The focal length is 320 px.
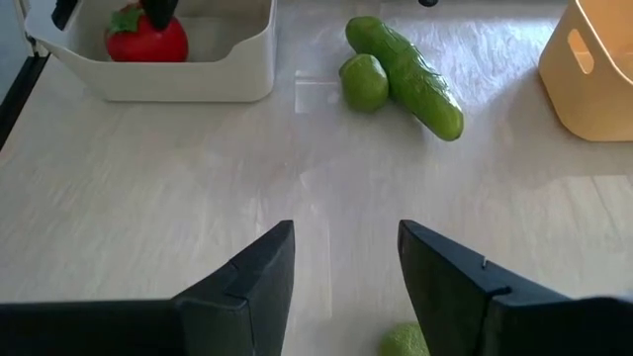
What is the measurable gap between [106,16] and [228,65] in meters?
0.192

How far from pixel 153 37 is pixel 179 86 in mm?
47

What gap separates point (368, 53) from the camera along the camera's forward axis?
0.320 m

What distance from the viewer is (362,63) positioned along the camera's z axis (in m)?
0.292

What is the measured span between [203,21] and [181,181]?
0.674 feet

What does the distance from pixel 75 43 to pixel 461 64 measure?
394 millimetres

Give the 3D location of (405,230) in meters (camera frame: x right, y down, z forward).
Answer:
(0.026, 0.016, 0.100)

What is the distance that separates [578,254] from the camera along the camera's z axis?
26.2 centimetres

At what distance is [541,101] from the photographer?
33.4 centimetres

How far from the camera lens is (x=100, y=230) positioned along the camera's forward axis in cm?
26.4

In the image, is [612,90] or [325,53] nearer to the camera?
[612,90]

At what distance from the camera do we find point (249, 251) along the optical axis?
3.14 inches

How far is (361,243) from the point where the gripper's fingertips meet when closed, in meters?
0.160

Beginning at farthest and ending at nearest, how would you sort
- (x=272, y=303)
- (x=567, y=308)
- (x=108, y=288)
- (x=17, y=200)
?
(x=17, y=200) → (x=108, y=288) → (x=272, y=303) → (x=567, y=308)

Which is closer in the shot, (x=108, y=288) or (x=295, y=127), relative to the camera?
(x=108, y=288)

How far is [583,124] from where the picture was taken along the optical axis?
0.966 ft

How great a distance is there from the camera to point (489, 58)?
36.1 centimetres

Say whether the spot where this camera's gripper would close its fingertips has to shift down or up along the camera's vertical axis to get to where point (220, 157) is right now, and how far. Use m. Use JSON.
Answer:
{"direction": "up", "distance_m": 0.038}

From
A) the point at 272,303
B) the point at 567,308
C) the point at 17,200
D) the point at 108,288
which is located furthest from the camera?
the point at 17,200

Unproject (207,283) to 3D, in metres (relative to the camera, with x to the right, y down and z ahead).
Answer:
(-0.023, 0.021, 0.064)

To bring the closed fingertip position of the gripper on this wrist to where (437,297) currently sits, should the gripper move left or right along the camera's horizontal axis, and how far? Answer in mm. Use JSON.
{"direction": "right", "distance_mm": 18}

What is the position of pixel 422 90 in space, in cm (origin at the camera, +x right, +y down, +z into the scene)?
(9.1, -7.9, 28.7)

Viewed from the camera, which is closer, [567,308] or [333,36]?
[567,308]

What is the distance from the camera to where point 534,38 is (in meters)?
0.378

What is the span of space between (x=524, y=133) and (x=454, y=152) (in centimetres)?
7.9

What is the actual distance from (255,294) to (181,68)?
26.7 cm

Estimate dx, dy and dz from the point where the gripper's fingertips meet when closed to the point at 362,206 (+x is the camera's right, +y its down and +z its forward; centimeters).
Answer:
(2.5, 0.5, 16.9)
